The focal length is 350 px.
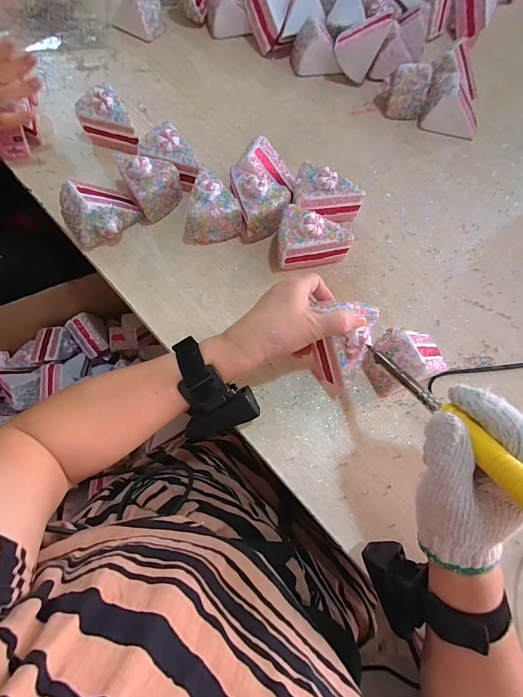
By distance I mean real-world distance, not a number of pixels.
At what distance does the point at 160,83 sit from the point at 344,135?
30.8 centimetres

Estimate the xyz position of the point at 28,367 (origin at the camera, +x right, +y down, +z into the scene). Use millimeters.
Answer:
(-453, 37, 677)

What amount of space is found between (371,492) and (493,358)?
21.8 cm

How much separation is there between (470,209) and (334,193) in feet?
0.706

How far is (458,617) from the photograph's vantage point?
0.834 ft

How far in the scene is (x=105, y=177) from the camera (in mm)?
494

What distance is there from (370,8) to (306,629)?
2.684 ft

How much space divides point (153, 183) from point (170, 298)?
0.464 feet

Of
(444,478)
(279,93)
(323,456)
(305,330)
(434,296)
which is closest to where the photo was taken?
(444,478)

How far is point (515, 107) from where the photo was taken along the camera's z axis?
0.572 metres

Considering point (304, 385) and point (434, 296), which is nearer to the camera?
point (304, 385)

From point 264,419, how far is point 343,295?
18.3 cm

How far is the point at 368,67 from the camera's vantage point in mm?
552

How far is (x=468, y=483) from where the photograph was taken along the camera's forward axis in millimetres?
225

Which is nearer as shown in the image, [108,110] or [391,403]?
[391,403]

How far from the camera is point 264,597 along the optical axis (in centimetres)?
24.7

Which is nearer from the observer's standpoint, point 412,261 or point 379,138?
point 412,261

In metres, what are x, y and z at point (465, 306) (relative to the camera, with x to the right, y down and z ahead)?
(0.258, -0.053, 0.439)

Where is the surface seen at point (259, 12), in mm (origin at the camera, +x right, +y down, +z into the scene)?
(-2, -540, 559)

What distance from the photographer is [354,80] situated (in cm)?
57.1

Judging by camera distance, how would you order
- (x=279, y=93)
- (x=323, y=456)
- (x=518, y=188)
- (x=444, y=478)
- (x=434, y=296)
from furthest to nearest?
(x=279, y=93) → (x=518, y=188) → (x=434, y=296) → (x=323, y=456) → (x=444, y=478)

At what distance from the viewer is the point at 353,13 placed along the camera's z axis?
0.549 m

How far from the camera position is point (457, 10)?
0.612 metres
